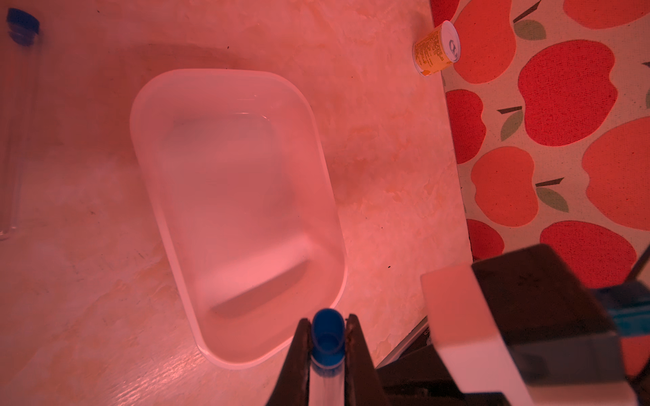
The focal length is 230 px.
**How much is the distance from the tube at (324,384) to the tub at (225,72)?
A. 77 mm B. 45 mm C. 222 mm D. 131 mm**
C

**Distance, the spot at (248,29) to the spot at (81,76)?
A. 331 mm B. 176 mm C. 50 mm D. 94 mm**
B

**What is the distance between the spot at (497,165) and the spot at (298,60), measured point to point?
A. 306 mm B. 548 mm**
B

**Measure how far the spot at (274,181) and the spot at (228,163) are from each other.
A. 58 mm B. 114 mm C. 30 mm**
A

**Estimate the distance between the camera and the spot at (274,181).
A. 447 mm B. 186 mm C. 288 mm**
C

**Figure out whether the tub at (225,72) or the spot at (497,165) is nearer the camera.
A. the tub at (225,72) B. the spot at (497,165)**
A

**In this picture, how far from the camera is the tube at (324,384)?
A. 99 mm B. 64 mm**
B

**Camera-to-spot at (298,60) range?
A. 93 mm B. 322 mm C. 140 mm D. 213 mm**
B

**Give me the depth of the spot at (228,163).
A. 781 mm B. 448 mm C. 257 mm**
C

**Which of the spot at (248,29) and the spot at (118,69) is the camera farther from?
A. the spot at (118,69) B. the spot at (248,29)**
B

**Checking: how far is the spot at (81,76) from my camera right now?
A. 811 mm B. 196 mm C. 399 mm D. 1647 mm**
B

